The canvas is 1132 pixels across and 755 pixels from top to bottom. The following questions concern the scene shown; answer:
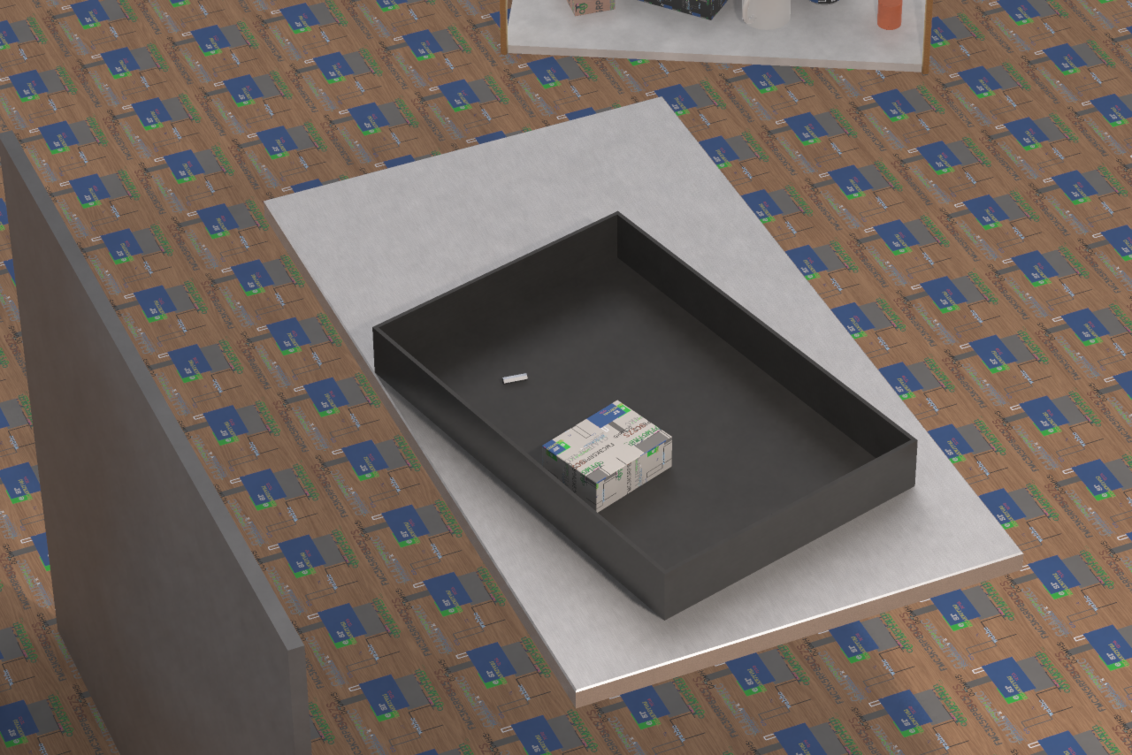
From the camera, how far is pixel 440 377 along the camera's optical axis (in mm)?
5196

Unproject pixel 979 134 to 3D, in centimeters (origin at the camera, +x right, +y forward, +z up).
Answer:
(69.2, 674.7, 40.6)

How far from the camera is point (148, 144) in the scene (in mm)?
6746

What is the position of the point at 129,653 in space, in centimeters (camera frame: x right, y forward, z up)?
(-58.1, 536.5, -36.8)

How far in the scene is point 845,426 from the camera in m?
5.09

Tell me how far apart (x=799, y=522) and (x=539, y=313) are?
565mm

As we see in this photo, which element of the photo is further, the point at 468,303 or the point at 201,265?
the point at 201,265

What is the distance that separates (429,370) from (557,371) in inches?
7.71

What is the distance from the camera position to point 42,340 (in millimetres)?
5356

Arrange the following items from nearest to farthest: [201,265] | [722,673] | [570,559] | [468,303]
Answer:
[570,559] → [468,303] → [722,673] → [201,265]

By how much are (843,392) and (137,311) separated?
66.49 inches

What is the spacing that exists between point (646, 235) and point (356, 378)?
3.495 ft

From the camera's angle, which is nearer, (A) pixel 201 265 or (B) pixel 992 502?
(B) pixel 992 502

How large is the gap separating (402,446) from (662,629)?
53.95 inches

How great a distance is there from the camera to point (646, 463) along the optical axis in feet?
16.44

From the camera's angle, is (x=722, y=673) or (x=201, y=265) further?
(x=201, y=265)

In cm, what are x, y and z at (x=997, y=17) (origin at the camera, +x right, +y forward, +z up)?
(75.1, 701.6, 62.7)

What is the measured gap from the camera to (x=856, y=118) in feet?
22.27

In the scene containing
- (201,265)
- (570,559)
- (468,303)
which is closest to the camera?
(570,559)

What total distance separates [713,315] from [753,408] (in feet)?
0.54

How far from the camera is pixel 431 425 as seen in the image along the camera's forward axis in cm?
512.5

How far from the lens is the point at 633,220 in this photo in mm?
5456

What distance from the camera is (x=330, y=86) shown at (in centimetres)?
687.3
